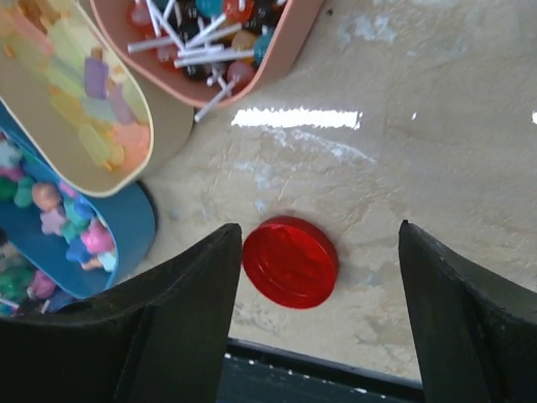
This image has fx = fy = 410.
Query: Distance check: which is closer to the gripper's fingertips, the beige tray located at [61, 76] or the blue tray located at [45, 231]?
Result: beige tray
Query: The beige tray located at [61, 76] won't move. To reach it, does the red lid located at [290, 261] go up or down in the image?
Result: up
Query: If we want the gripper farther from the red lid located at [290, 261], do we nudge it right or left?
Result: right
